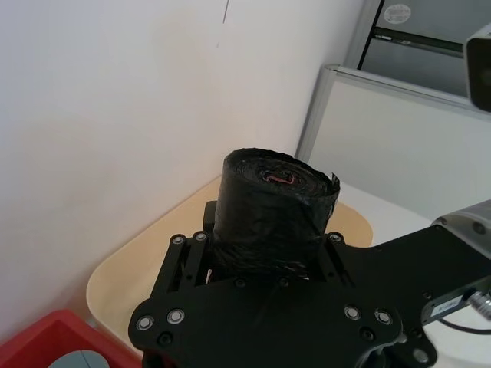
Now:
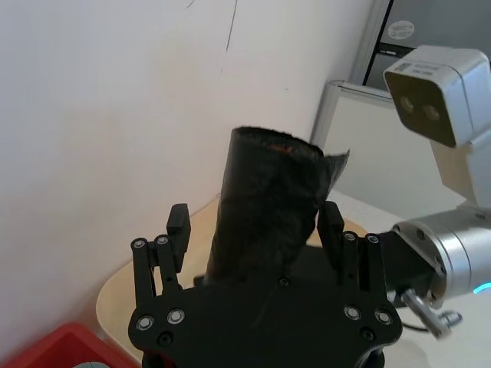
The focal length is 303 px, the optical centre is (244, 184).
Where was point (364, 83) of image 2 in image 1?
[359, 68]
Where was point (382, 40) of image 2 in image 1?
[378, 24]
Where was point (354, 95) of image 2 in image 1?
[350, 80]
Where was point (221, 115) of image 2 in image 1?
[216, 94]
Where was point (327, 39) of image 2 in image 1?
[324, 20]
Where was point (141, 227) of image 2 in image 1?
[133, 210]
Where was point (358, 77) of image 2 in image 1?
[353, 62]
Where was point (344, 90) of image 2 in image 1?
[340, 74]
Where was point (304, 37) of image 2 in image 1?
[302, 16]
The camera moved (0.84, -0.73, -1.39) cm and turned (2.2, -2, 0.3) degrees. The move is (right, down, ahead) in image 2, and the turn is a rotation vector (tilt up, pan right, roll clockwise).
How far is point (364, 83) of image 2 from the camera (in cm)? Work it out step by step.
Match in image 1: (359, 68)
Lens distortion: small
Without the rotation = (359, 68) rotated by (-2.2, 2, -0.3) degrees = (369, 79)
Disparity in x = 369 − 364 = 5 px, too small to triangulate
Estimated depth ≈ 101.0 cm
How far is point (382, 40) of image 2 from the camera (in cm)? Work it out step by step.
Match in image 1: (378, 24)
Lens distortion: small
Without the rotation = (378, 24) rotated by (-2.2, 2, -0.3) degrees = (387, 35)
Disparity in x = 387 − 382 = 5 px, too small to triangulate
Estimated depth ≈ 93.9 cm
